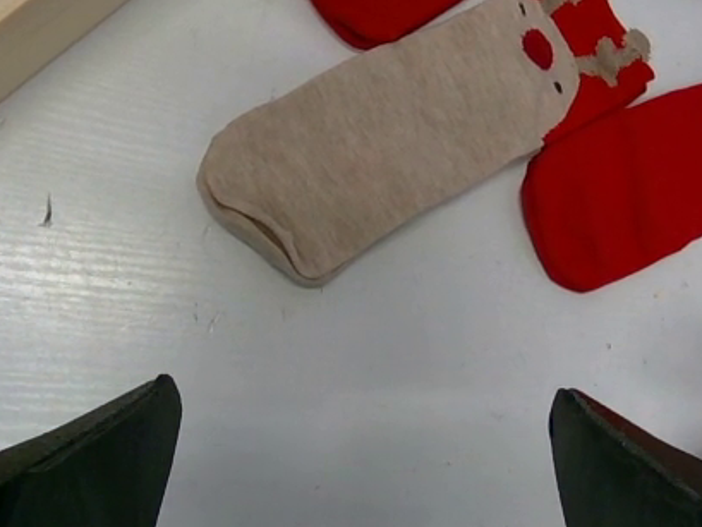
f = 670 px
depth reading for the spot at (670,351): 36 cm
depth reading for the spot at (304,479): 30 cm
depth reading for the spot at (199,155): 30 cm
depth reading for the spot at (474,71): 33 cm
depth reading for the spot at (345,308): 31 cm
depth reading for the spot at (79,277): 28 cm
the spot at (675,134) distance from lens: 36 cm
